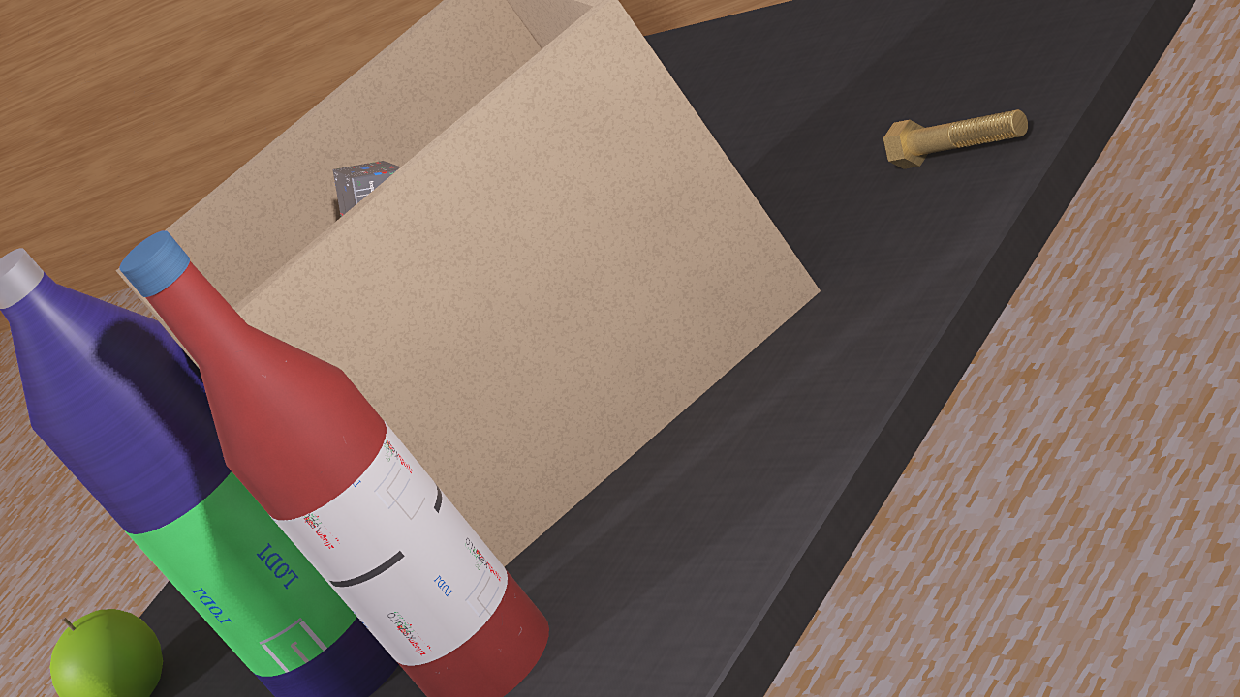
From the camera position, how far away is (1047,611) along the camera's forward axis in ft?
8.731

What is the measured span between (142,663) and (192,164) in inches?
136.00

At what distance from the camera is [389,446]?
50.63 inches

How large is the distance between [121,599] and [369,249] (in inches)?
110.59

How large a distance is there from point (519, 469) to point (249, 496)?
0.158m

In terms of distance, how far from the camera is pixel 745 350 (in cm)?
146.1

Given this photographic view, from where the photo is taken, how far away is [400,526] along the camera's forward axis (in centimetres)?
128.3

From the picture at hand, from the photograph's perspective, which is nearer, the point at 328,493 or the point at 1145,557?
the point at 328,493

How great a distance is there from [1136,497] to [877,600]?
1.058 ft

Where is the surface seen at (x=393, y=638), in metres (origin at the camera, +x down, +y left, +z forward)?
(0.151, 0.118, 1.314)

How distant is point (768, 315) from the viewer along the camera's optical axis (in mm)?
1462

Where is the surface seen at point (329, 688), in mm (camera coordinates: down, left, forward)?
(190, 162, 1404)

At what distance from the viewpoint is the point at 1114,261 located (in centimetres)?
311.3

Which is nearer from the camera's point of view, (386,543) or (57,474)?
(386,543)

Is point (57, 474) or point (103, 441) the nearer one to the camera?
point (103, 441)

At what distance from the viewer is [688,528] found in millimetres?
1352

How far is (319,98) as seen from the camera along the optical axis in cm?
466.2
